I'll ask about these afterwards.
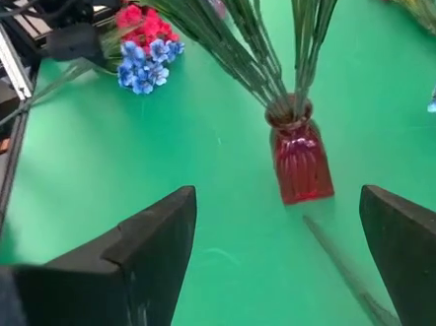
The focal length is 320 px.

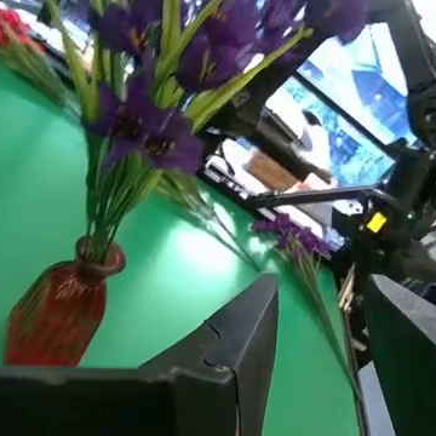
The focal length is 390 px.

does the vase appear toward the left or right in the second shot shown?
Left.
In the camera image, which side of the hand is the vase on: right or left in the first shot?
Right.
